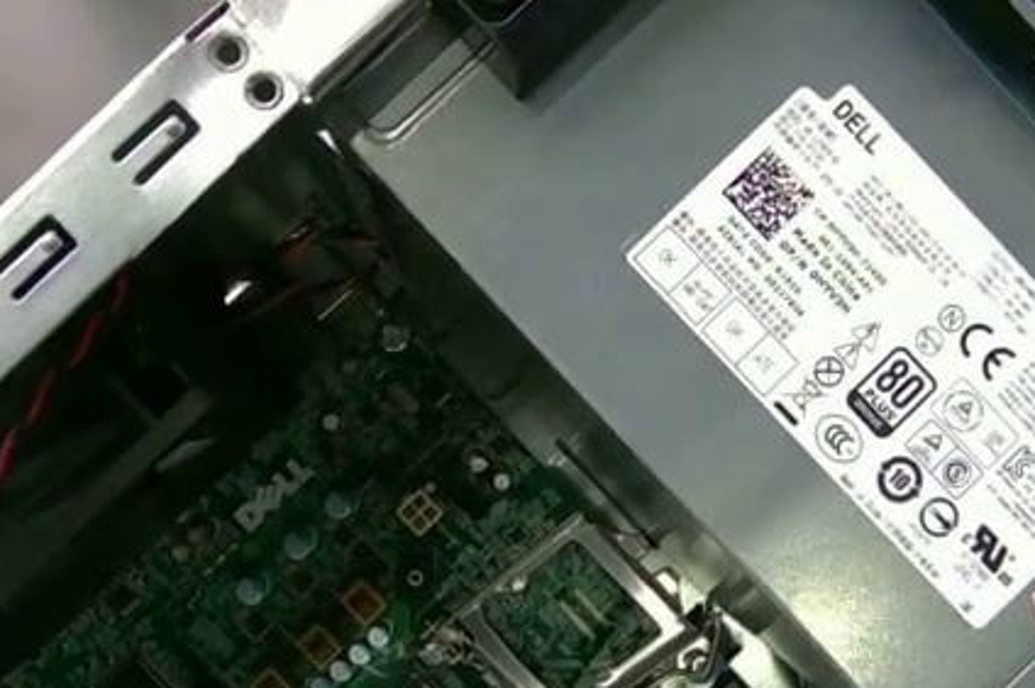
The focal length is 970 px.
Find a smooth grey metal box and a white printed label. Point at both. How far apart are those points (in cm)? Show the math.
Smooth grey metal box: at (540, 189), depth ≈ 14.2 cm
White printed label: at (821, 262), depth ≈ 14.3 cm
Offset across the image ≈ 4.3 cm
Depth offset = 14.3 - 14.2 = 0.1 cm
Distance = √(offset across the image² + depth offset²) = √(4.3² + 0.1²) = 4.3 cm
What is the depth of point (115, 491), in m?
0.14
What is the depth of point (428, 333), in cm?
28.6
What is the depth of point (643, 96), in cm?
14.2
